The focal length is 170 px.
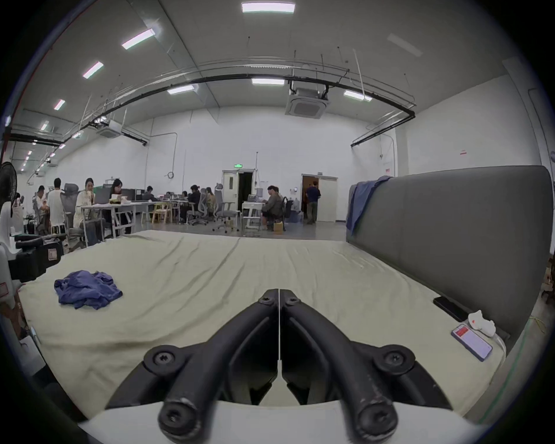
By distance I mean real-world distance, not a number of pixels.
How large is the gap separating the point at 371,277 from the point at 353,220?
0.60 meters

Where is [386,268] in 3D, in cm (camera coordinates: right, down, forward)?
(59.3, 25.1, 75.8)

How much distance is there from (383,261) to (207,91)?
24.692 feet

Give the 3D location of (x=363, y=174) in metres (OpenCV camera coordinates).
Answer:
(4.149, -2.294, 7.161)

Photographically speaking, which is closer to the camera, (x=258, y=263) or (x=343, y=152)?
(x=258, y=263)

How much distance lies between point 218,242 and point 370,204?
109.6 cm

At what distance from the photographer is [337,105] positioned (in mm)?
5811

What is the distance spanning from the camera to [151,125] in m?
6.30

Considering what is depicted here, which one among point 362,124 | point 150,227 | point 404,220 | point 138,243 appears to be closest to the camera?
point 404,220

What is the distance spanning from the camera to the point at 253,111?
21.646 feet

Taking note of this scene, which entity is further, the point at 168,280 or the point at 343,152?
the point at 343,152

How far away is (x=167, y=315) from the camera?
0.35 m

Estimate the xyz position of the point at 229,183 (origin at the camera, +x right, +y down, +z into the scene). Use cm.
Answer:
(-210.1, -168.0, 704.4)

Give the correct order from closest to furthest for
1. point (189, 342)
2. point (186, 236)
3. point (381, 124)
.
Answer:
point (189, 342) → point (186, 236) → point (381, 124)

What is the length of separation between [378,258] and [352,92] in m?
6.63

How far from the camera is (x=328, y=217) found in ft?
24.30

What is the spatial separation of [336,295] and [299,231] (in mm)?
4381

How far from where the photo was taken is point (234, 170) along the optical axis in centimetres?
695.2

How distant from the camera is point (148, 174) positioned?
21.845 ft

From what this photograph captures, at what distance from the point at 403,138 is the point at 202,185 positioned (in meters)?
9.68

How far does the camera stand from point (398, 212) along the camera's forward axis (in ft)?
2.44

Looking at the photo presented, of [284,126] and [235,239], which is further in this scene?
[284,126]

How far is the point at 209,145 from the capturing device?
671.5cm
